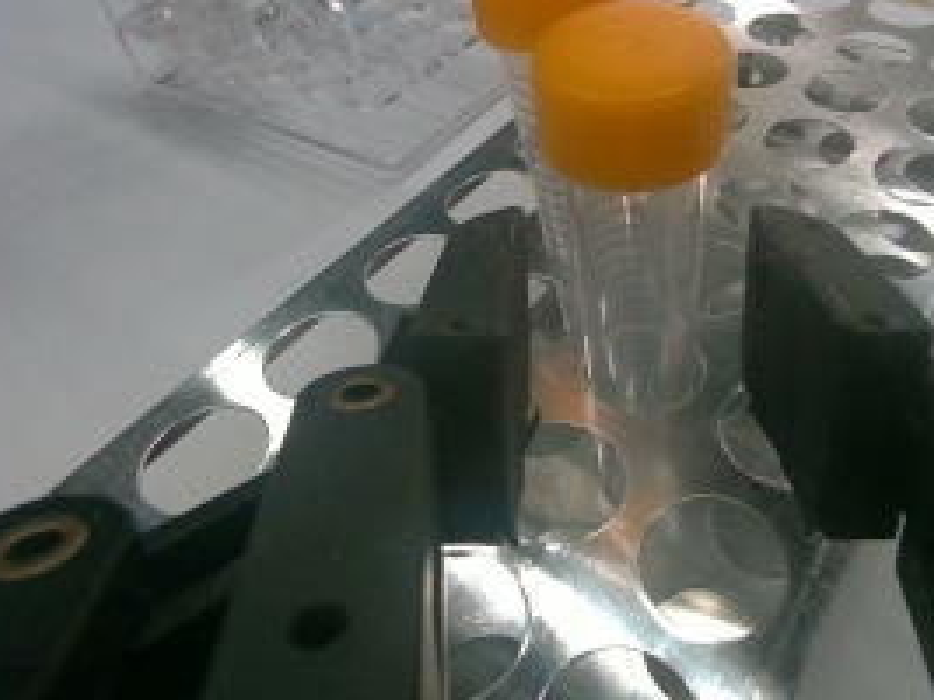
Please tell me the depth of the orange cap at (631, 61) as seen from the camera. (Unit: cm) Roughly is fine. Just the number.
8
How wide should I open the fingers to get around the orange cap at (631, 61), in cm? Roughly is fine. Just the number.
2
